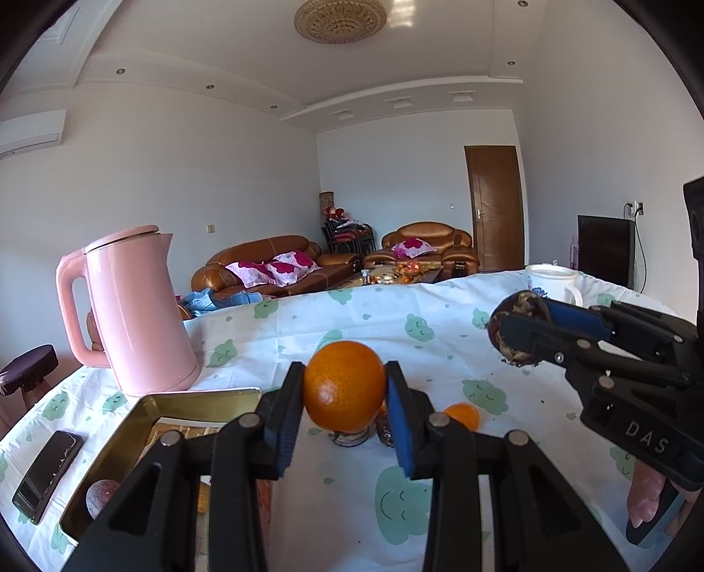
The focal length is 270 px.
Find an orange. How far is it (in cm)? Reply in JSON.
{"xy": [346, 376], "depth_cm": 9.9}
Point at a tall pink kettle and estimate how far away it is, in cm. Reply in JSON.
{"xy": [150, 356], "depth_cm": 27.9}
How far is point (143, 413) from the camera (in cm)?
21.0
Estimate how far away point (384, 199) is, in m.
4.246
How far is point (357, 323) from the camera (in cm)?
43.7
